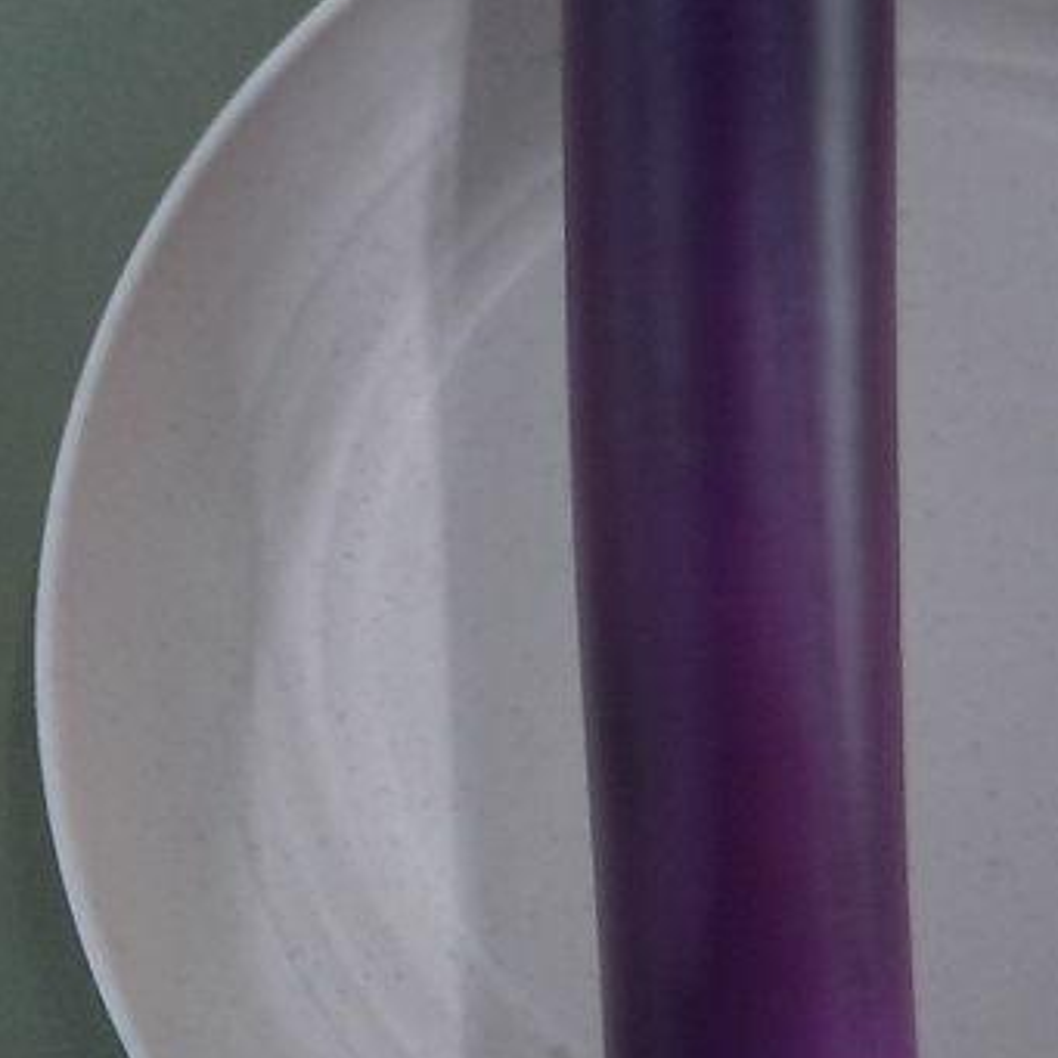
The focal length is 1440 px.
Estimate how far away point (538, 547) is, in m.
0.21
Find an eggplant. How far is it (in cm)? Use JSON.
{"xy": [739, 529], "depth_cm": 17.2}
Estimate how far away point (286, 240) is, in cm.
21.1
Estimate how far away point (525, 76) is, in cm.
21.0
